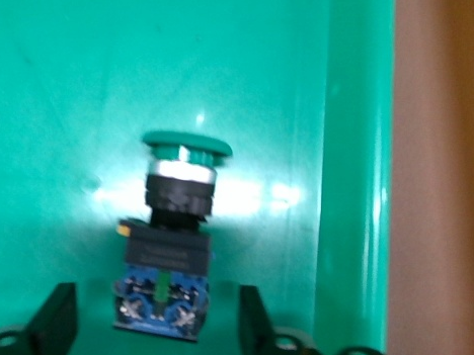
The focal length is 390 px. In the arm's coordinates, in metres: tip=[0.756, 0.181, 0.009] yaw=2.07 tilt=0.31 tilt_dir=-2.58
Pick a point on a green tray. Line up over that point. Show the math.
Green tray: at (28, 42)
Where the gripper would land: (160, 303)
Error right in the image ≈ -0.065 m
Error up in the image ≈ 0.124 m
Image right, in the arm's axes = (cos(yaw), sin(yaw)) = (cos(2.07), sin(2.07)) = (-0.479, 0.878)
Image up, in the arm's axes = (-sin(yaw), cos(yaw)) = (-0.878, -0.479)
Move = error right × image right + error up × image up = -0.065 × (-0.479, 0.878) + 0.124 × (-0.878, -0.479) = (-0.078, -0.116) m
New position = tip + move = (0.756, 0.181) + (-0.078, -0.116) = (0.678, 0.065) m
Length of the move = √((-0.078)² + (-0.116)²) = 0.140 m
Lined up before the move (within 0.02 m)? 0.140 ≥ 0.02, so no
